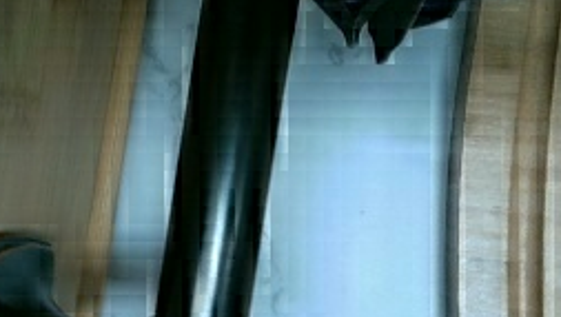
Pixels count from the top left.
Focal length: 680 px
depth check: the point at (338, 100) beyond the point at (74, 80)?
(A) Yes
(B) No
(A)

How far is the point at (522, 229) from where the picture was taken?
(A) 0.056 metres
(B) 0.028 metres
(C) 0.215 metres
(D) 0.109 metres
(C)

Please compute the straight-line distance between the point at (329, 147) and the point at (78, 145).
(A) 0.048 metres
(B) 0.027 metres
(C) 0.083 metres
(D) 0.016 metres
(C)

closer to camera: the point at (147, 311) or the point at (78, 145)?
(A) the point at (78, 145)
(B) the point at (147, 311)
(A)

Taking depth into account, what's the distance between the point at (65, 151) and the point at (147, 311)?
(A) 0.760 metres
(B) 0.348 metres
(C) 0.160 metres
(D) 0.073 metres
(D)

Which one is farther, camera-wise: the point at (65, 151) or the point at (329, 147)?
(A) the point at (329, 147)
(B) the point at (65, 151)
(A)

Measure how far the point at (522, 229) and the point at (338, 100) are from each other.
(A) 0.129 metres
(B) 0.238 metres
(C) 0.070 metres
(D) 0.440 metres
(C)

